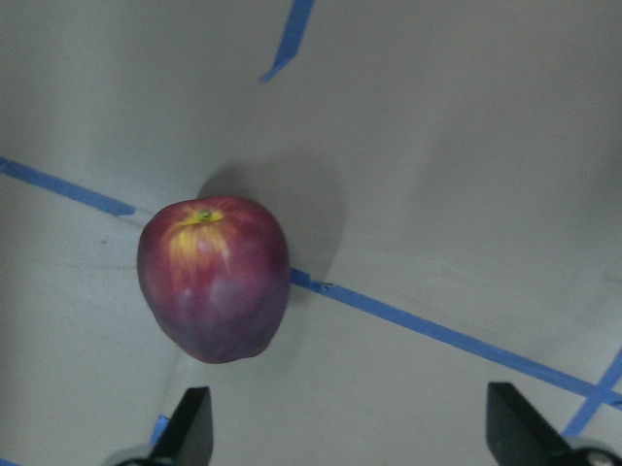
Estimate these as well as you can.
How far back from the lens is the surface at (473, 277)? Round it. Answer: It's 26 centimetres away.
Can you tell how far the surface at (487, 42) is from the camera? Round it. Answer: Around 22 centimetres.
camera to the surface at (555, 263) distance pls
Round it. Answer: It's about 25 centimetres away.
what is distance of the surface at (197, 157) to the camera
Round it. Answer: Looks like 26 centimetres.
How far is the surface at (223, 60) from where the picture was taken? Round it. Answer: The camera is 24 centimetres from the surface at (223, 60).
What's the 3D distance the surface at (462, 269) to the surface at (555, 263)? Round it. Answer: 5 centimetres
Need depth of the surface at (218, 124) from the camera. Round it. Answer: Its depth is about 25 centimetres.
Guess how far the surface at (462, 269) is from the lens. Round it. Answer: The depth is 26 centimetres.
